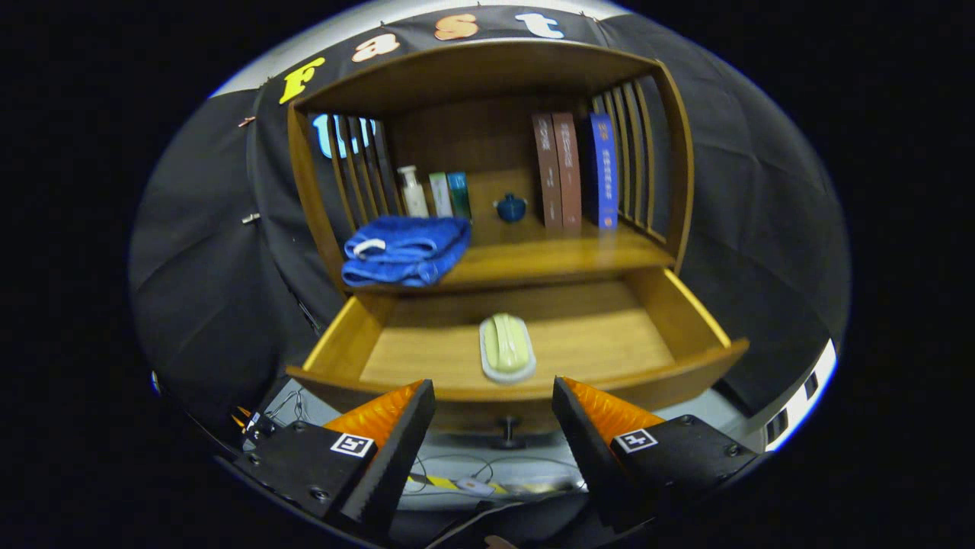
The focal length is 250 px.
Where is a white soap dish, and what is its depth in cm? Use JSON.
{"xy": [505, 376], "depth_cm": 31.4}
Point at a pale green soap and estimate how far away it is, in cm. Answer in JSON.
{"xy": [508, 342], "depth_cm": 34.6}
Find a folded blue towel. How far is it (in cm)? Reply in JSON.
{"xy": [405, 251], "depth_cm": 34.6}
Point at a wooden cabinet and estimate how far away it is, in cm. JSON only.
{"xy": [304, 183], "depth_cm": 26.3}
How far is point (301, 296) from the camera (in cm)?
114.9
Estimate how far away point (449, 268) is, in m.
0.361
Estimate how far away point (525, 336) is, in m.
0.369
